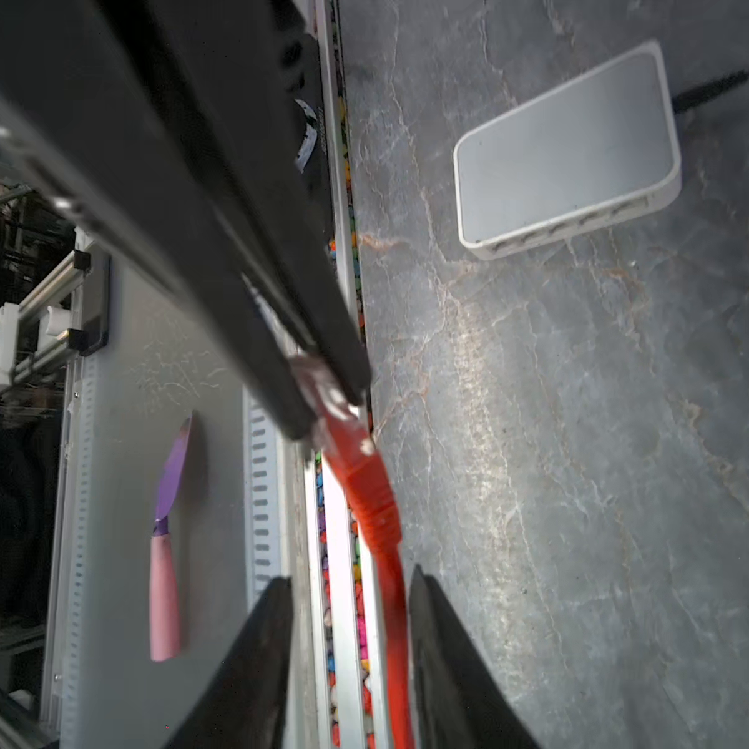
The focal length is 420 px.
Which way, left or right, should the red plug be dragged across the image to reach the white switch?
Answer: Right.
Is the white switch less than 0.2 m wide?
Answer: Yes.
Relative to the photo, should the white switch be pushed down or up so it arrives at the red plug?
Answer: Down.
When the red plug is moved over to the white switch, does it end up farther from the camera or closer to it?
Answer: Farther.
